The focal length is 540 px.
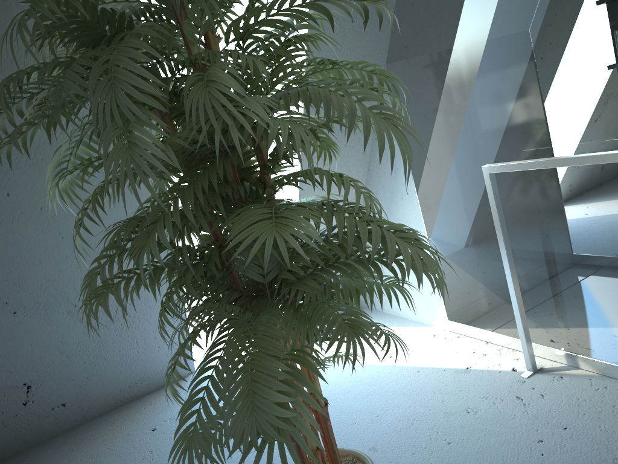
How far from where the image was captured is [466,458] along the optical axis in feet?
5.80

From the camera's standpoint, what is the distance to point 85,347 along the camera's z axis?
257 cm

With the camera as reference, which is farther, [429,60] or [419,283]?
[429,60]

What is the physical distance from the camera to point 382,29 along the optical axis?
237cm

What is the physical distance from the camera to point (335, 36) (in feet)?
7.40

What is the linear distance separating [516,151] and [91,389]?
234 cm

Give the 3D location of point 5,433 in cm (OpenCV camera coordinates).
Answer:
(-149, 99, 263)

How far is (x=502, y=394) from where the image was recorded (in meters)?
2.06

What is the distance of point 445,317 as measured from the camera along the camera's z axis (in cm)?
274

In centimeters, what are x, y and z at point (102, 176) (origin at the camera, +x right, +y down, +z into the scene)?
(-79, -21, 206)

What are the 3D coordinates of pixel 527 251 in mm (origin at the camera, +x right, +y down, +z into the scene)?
(870, 78, 2129)

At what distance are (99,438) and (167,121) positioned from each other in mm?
2044

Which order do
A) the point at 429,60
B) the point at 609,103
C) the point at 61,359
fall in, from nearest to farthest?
the point at 609,103 → the point at 429,60 → the point at 61,359

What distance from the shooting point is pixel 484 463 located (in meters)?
1.72

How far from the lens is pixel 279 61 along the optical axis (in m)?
1.27

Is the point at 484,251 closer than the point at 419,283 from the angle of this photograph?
No

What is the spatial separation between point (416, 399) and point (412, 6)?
1628 mm

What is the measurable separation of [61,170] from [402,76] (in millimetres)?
1573

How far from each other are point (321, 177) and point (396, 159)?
5.17 feet

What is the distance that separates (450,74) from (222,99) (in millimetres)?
1562

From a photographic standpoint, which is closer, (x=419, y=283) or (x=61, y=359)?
(x=419, y=283)

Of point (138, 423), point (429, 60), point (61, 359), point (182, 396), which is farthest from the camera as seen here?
point (182, 396)

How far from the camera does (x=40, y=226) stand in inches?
80.5
